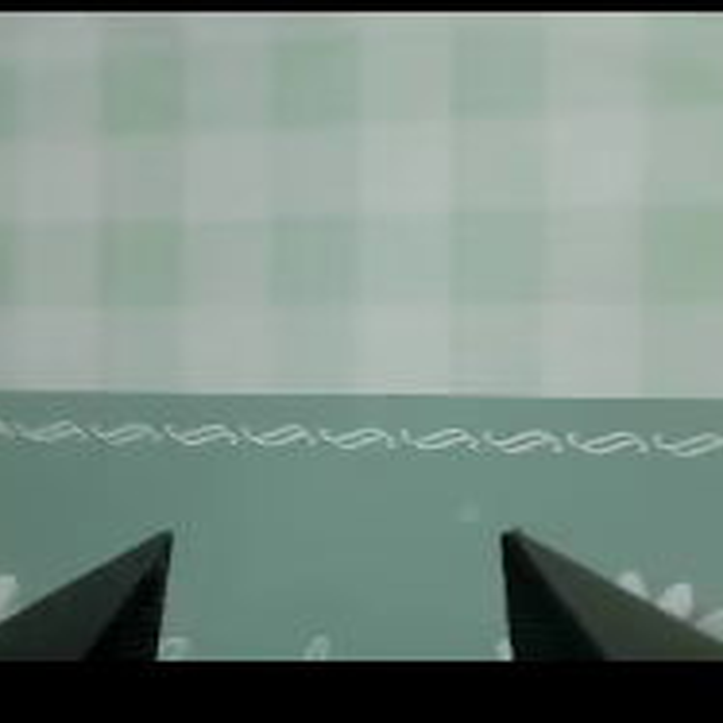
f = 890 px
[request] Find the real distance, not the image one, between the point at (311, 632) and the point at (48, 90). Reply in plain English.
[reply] The point at (311, 632) and the point at (48, 90) are 281 mm apart.
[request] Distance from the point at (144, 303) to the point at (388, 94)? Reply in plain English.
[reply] From the point at (388, 94) to the point at (144, 303) it is 146 mm.
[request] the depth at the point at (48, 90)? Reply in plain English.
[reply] The z-distance from the camera to the point at (48, 90) is 419 mm.
